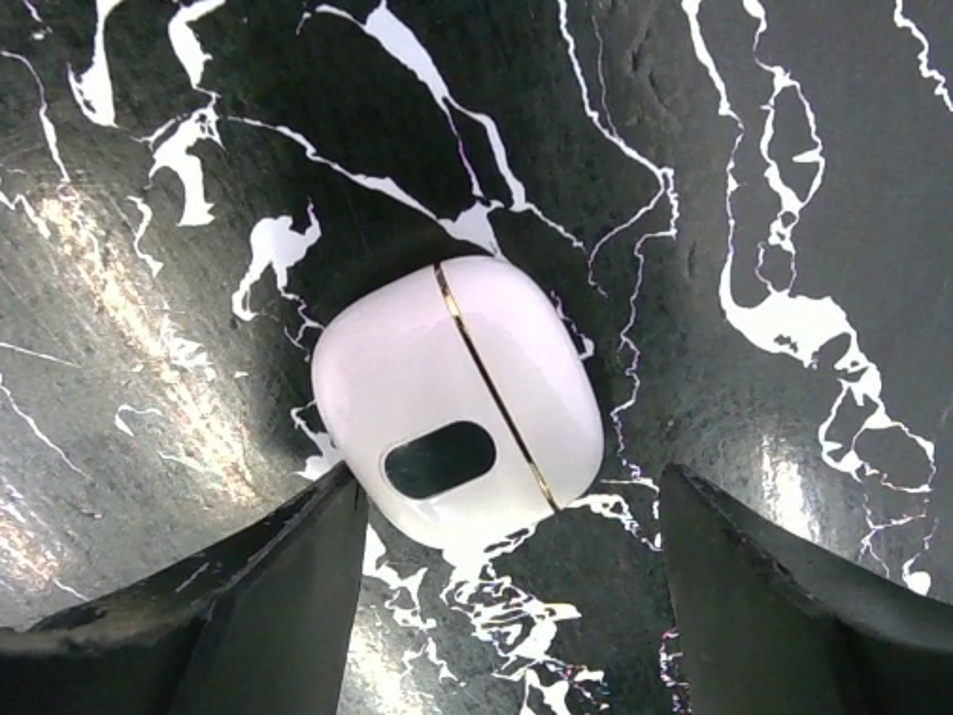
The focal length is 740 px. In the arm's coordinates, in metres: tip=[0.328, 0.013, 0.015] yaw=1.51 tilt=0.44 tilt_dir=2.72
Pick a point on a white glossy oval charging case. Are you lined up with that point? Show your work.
White glossy oval charging case: pixel (461, 342)
Spot straight below the gripper: (508, 479)
Gap right in the image ≈ -0.009 m
Gap up in the image ≈ 0.035 m
Image right, in the arm's axes = (cos(yaw), sin(yaw)) = (cos(1.51), sin(1.51)) = (0.061, 0.998)
Image up, in the arm's axes = (-sin(yaw), cos(yaw)) = (-0.998, 0.061)
Move = gap right · image right + gap up · image up = -0.009 · (0.061, 0.998) + 0.035 · (-0.998, 0.061) = (-0.035, -0.007) m
New position = tip + move = (0.328, 0.013) + (-0.035, -0.007) = (0.293, 0.006) m
Length of the move = √((-0.035)² + (-0.007)²) = 0.036 m
Lined up (within 0.02 m)? 0.036 ≥ 0.02, so no
